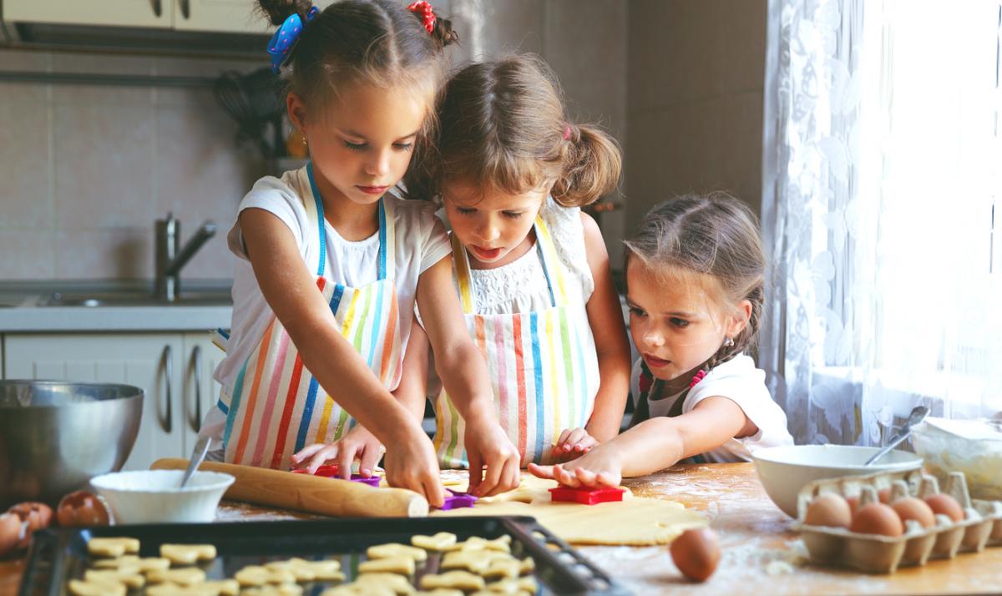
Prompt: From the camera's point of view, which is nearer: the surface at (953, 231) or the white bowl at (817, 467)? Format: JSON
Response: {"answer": "white bowl at (817, 467)"}

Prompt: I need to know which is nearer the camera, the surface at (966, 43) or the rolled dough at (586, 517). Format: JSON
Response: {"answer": "rolled dough at (586, 517)"}

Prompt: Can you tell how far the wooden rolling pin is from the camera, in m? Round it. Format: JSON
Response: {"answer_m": 1.5}

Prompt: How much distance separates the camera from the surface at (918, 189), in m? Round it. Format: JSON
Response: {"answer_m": 2.1}

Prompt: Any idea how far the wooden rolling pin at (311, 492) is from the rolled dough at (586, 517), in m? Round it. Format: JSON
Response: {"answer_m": 0.3}

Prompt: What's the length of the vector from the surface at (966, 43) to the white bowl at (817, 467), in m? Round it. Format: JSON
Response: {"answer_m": 0.8}

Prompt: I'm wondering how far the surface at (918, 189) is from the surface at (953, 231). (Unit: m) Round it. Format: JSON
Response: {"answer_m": 0.1}

